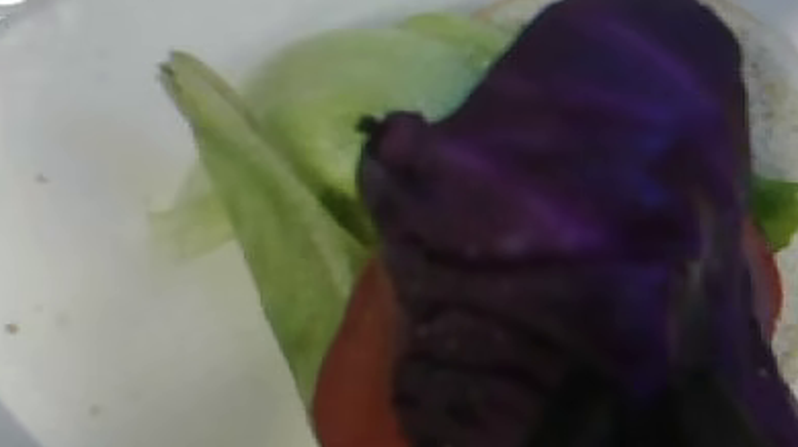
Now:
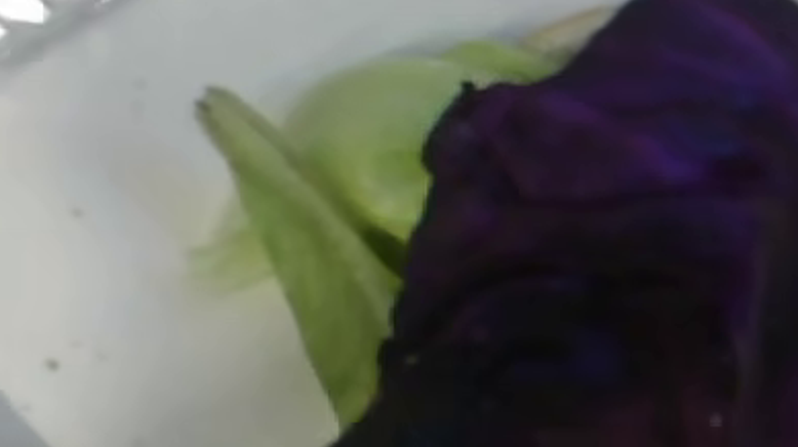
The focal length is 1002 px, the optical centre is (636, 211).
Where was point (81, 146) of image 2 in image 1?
[46, 113]
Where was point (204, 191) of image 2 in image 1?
[167, 158]
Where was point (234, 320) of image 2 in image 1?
[196, 286]
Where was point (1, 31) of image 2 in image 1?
out of view
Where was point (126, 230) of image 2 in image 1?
[90, 196]
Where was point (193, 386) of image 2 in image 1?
[155, 351]
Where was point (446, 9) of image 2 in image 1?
out of view
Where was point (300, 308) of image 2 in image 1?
[260, 270]
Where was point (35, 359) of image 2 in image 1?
out of view
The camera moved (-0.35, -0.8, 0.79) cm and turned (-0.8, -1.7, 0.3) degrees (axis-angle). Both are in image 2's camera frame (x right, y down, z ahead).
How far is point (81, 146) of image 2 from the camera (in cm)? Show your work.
In image 1: (46, 113)
Lens distortion: small
Corrected for the turn = (46, 113) rotated by (0.8, 1.7, -0.3) degrees = (84, 104)
Shift in y = 104 - 146 = -42 px
Pixels from centre = 104 - 211 = -107 px
Depth = (focal length * move down - pixels from centre * move ahead) / shift = (1002 * (-0.8) - (-107) * 0.79) / (-42) = (-801.6 - (-84.53)) / (-42) = -717.07 / (-42) = 17.1 cm
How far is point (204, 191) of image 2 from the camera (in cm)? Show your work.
In image 1: (167, 158)
Lens distortion: small
Corrected for the turn = (167, 158) rotated by (0.8, 1.7, -0.3) degrees = (202, 147)
Shift in y = 147 - 191 = -44 px
Pixels from centre = 147 - 211 = -64 px
Depth = (focal length * move down - pixels from centre * move ahead) / shift = (1002 * (-0.8) - (-64) * 0.79) / (-44) = (-801.6 - (-50.56)) / (-44) = -751.04 / (-44) = 17.1 cm
